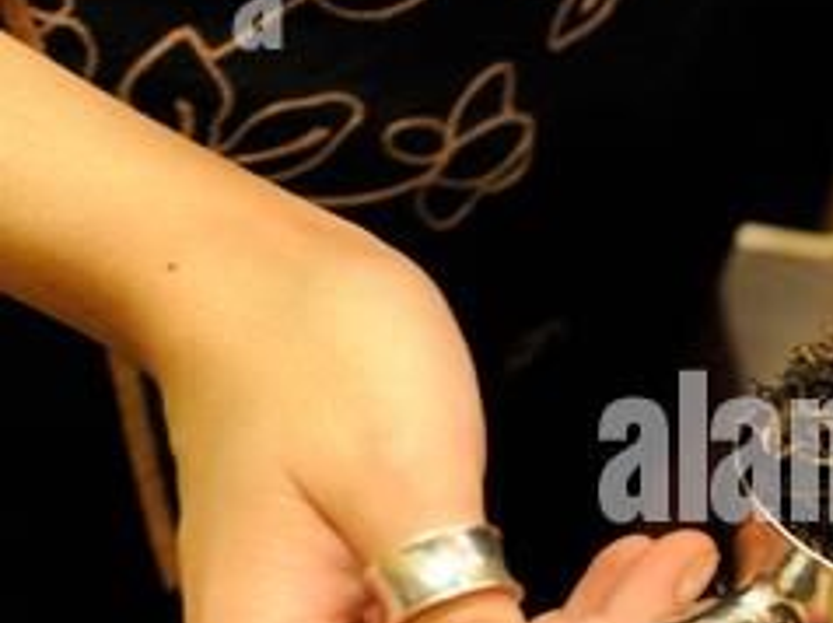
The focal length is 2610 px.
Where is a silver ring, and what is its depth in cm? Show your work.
Location: (439, 572)
Opposite edges: (372, 589), (502, 551)
Span in the image = √((502 − 372)² + (589 − 551)²) = 135 px
Actual span ≈ 2.2 cm
Depth = focal length × actual span ÷ span in the image = 2610 × 2.2 ÷ 135 = 42.5 cm
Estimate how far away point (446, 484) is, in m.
0.421
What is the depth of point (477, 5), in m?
0.507
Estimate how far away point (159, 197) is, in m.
0.444
